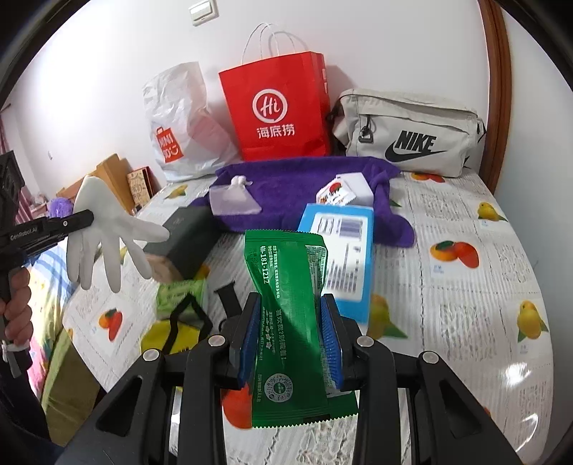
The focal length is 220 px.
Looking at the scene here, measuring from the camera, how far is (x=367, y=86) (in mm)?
439

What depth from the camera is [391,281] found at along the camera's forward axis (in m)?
0.249

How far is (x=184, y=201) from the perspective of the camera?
487mm

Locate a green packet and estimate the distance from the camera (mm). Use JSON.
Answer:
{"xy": [290, 322], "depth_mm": 107}

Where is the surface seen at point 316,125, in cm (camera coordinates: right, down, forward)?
(5.5, -26.3, 44.0)

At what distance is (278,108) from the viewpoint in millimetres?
430

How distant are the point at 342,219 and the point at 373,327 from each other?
12.7cm

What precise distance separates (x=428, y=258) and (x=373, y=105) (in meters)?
0.332

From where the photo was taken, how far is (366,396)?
5.2cm

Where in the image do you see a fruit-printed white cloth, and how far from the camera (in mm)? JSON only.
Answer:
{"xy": [466, 250], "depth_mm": 252}

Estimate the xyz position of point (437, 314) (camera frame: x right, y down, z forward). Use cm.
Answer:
(16.8, 8.2, 20.3)

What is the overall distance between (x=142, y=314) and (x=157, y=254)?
99mm

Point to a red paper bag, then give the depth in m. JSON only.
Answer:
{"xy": [276, 111], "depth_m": 0.436}

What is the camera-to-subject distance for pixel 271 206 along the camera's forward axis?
1.285 ft

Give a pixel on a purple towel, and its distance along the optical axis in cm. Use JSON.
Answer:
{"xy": [304, 182], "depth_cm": 43.6}

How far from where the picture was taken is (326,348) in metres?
0.095

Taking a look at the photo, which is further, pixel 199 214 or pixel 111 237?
pixel 199 214

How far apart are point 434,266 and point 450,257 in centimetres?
3.6

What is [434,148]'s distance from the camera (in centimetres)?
36.6

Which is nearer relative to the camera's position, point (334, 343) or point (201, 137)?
point (334, 343)

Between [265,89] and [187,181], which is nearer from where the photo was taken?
[265,89]
